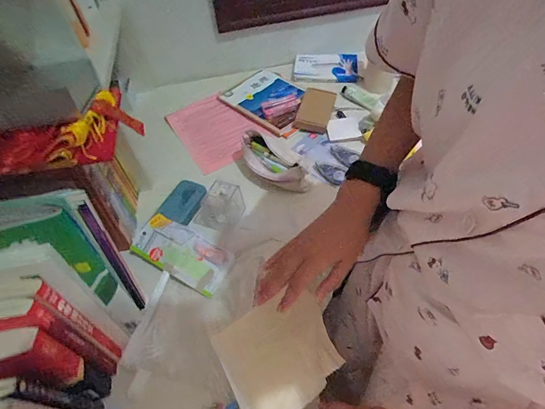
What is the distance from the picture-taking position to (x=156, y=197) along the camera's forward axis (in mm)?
825

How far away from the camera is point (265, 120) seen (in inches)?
35.57

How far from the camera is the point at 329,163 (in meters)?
0.81

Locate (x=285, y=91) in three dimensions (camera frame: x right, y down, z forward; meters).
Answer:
(0.036, -0.315, 0.963)

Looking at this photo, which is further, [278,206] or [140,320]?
[278,206]

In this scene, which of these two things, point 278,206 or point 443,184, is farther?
point 278,206

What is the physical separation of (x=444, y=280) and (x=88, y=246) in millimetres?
422

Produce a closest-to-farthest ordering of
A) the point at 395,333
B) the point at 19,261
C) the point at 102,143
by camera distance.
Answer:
1. the point at 19,261
2. the point at 395,333
3. the point at 102,143

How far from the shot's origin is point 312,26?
98.1 centimetres

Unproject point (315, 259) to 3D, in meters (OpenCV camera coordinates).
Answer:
(0.054, 0.069, 0.425)

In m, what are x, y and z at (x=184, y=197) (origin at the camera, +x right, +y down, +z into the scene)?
(-0.190, -0.016, 0.741)

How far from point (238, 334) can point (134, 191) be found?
18.10 inches

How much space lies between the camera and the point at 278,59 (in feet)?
3.42

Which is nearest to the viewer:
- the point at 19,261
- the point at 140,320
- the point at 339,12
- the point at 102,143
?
the point at 19,261

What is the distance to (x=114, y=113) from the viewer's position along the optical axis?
554 mm

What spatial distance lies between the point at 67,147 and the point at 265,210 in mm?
415

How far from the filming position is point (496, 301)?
23.4cm

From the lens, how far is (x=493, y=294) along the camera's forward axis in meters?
0.24

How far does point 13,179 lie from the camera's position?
46.7cm

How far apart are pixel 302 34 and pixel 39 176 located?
2.624ft

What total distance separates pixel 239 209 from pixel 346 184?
0.36 meters

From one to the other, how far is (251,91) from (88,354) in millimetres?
752
